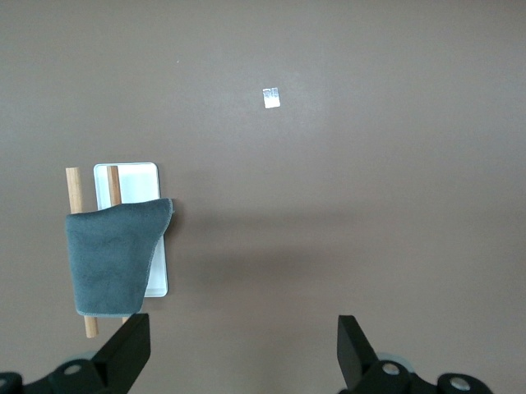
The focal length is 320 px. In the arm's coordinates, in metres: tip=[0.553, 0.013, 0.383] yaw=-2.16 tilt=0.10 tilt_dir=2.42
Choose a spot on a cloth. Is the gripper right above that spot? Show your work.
Cloth: pixel (112, 258)
Where the gripper would land: (262, 194)
Gap right in the image ≈ -0.208 m
Gap up in the image ≈ -0.067 m
Image right, in the arm's axes = (cos(yaw), sin(yaw)) = (cos(-2.16), sin(-2.16)) = (-0.556, -0.831)
Image up, in the arm's axes = (-sin(yaw), cos(yaw)) = (0.831, -0.556)
Move = gap right × image right + gap up × image up = -0.208 × (-0.556, -0.831) + (-0.067) × (0.831, -0.556) = (0.060, 0.210) m
Goal = tip + move = (0.553, 0.013) + (0.060, 0.210) = (0.613, 0.223) m
Distance to move = √(0.060² + 0.210²) = 0.218 m
Lined up (within 0.02 m)? 0.218 ≥ 0.02, so no
